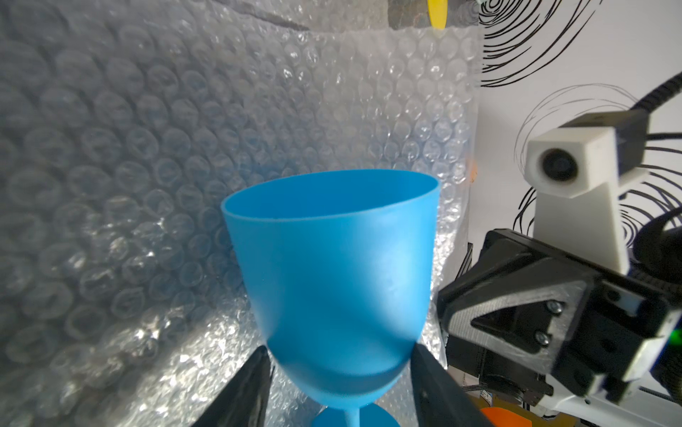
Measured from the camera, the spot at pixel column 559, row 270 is 0.136m away.
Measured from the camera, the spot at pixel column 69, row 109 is 0.065m away.
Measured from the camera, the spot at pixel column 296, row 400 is 0.152m away.
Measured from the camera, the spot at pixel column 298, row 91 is 0.121m away.
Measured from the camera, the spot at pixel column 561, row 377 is 0.138m away.
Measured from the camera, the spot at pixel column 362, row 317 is 0.074m away.
